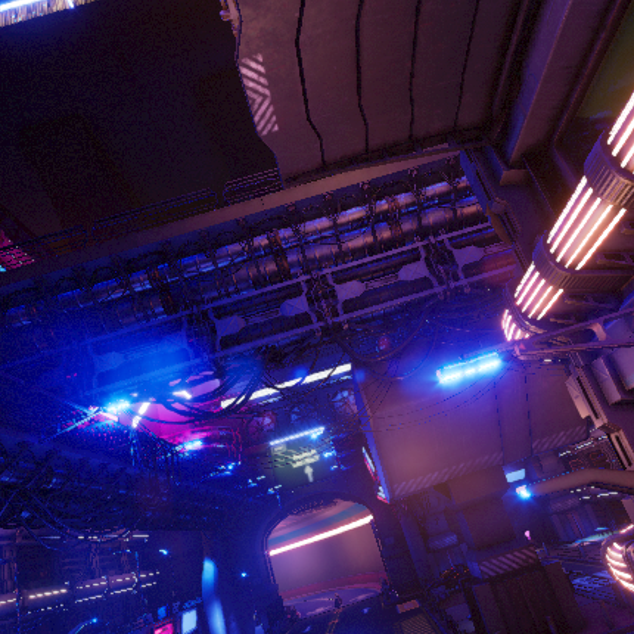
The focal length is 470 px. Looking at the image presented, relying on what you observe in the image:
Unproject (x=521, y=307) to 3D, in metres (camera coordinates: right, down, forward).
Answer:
(3.63, -0.13, 8.29)

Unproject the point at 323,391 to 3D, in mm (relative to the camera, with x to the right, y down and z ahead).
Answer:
(917, 9407, 57272)

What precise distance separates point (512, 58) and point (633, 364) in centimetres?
514

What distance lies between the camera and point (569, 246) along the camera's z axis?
647 cm

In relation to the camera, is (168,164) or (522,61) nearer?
(522,61)

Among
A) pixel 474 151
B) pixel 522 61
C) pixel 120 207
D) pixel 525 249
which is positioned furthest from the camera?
pixel 120 207

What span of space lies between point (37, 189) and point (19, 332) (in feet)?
222

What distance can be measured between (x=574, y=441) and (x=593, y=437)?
2223 centimetres

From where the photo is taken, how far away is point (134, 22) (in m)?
66.4

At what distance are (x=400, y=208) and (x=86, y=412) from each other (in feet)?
45.6

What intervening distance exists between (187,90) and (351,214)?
59.6 metres

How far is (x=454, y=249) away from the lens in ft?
63.7

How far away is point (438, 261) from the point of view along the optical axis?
20.2 meters

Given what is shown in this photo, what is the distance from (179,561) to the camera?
46217 millimetres

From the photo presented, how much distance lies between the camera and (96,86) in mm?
66469

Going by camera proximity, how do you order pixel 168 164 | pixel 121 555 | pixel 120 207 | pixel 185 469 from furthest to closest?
pixel 168 164 > pixel 120 207 > pixel 121 555 > pixel 185 469

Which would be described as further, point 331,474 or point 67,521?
point 331,474

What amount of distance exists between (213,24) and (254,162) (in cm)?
1656

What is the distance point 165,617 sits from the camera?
112ft

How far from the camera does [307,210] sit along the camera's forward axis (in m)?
19.5

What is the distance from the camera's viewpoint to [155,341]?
64.8 ft

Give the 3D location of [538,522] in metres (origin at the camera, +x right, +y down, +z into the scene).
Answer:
(23.39, 21.69, 46.35)

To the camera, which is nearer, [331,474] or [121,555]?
[121,555]
